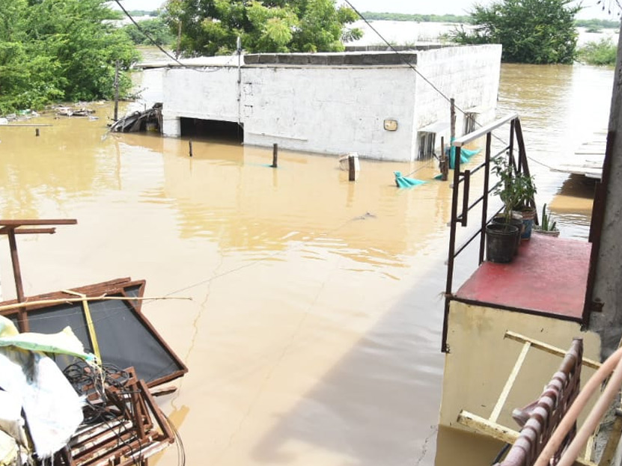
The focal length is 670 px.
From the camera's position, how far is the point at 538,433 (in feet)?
7.43

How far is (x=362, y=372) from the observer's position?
7.33 metres

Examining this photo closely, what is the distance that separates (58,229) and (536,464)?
11703 mm

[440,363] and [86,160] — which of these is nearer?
[440,363]

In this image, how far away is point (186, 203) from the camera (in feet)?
45.9

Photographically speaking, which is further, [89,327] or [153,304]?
[153,304]

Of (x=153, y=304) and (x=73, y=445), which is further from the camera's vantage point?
(x=153, y=304)

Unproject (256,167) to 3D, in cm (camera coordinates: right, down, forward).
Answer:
(-143, -170, 1728)

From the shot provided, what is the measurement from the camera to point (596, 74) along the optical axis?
137ft

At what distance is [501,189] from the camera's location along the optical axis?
22.3 ft

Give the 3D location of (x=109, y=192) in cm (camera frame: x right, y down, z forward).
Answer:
(-455, -91, 1473)

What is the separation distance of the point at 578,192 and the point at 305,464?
12.1m

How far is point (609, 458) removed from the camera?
2.77 m

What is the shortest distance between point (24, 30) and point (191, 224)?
18.4 metres

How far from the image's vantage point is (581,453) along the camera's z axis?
366cm

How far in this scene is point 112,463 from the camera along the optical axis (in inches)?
173

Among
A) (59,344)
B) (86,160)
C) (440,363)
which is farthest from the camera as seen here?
(86,160)

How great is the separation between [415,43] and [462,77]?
4.43 meters

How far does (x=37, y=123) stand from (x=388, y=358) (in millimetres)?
19620

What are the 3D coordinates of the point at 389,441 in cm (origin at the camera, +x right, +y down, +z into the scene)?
(70, 188, 618)

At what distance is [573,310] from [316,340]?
137 inches

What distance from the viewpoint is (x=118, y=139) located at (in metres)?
21.0

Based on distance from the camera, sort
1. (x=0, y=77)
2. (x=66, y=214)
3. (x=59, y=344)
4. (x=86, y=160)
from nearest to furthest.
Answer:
(x=59, y=344) < (x=66, y=214) < (x=86, y=160) < (x=0, y=77)
